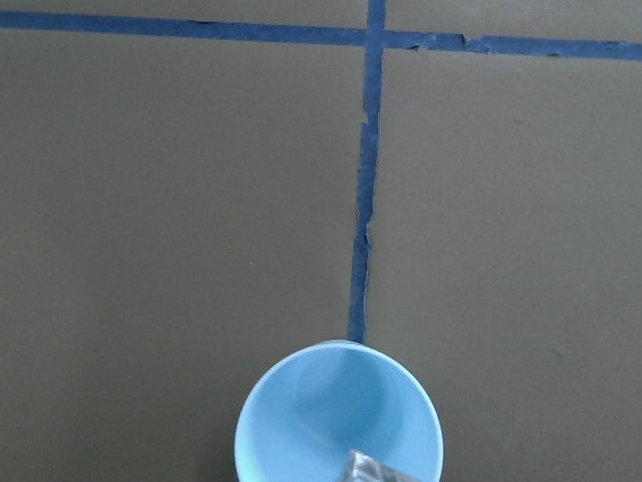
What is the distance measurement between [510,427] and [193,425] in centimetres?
16.6

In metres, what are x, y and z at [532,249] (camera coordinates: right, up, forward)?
(0.113, -0.005, 0.277)

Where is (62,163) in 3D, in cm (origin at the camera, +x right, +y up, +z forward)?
(-14.0, 4.2, 28.6)

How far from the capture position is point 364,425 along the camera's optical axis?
0.269 metres

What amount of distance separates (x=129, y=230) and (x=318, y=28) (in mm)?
150

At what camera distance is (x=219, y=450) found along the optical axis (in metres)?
0.277

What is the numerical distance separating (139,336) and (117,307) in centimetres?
2.0

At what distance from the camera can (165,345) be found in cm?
28.1

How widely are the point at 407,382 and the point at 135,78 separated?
8.40 inches

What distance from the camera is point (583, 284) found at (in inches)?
10.85

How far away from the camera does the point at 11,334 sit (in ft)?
0.929

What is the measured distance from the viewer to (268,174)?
0.283 m

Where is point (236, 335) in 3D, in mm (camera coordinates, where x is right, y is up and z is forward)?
(-45, -50, 280)

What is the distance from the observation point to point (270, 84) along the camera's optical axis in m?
0.285

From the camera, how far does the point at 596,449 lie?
272 millimetres

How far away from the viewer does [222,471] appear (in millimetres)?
277

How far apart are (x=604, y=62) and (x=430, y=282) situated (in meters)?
0.152

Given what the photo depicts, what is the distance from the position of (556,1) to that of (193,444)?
30.8cm
